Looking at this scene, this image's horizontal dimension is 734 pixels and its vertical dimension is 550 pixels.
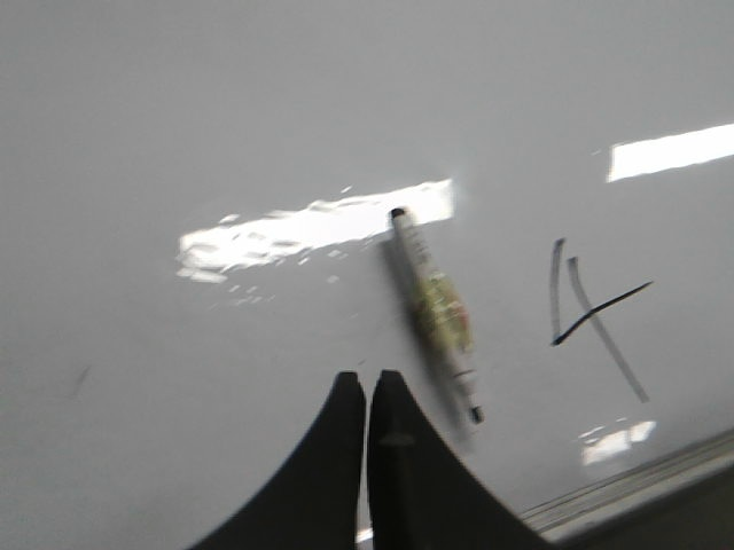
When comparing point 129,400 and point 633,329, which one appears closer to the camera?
point 129,400

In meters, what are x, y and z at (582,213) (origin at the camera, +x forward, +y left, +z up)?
(0.391, -0.147, 0.027)

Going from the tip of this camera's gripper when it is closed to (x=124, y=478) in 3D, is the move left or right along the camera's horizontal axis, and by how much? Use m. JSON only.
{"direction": "left", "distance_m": 0.107}

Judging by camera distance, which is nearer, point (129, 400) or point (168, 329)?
point (129, 400)

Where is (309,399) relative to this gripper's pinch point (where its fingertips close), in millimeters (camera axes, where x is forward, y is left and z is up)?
(171, 29, -42)

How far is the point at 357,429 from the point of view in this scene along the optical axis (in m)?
0.089

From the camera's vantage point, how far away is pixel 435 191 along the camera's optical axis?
372mm

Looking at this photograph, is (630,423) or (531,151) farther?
(531,151)

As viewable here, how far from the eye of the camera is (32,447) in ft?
0.821

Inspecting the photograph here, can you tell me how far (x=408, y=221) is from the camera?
0.334 metres

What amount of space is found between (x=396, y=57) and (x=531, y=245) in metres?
0.173

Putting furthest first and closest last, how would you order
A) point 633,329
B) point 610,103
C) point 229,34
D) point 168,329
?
point 610,103
point 229,34
point 633,329
point 168,329

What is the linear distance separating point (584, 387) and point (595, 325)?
0.043 metres

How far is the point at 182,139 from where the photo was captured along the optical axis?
1.126 feet

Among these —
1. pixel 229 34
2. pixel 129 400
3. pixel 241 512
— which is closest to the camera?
pixel 241 512

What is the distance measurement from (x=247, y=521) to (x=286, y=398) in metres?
0.227

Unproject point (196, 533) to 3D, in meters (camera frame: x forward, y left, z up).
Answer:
(0.245, 0.073, -0.121)

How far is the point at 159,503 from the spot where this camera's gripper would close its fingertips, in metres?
0.178

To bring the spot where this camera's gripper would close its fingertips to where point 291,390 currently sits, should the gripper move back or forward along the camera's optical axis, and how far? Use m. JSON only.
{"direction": "forward", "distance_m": 0.172}

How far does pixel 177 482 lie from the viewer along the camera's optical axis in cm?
25.4

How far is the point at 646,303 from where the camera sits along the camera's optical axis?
0.366 metres

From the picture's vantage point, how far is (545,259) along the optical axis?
0.364 meters

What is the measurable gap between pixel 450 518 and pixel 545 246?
32.2 cm

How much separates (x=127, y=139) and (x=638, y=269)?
1.089ft

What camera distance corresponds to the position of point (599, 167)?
0.417 m

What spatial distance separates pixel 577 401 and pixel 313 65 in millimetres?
276

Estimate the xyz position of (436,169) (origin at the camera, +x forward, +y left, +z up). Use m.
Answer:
(0.381, -0.046, 0.056)
